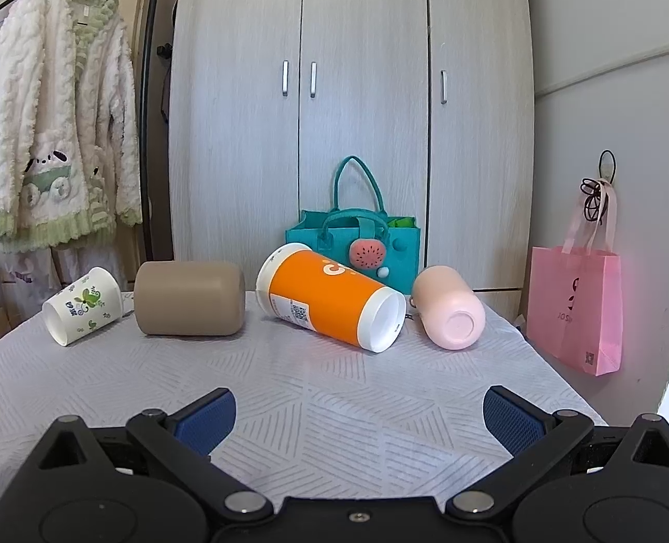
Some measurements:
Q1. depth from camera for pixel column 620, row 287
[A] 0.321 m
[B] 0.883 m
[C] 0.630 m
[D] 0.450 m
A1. C

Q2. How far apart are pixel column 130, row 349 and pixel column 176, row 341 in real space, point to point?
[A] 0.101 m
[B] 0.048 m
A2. B

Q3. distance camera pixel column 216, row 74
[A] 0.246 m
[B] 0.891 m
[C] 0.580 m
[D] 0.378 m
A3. B

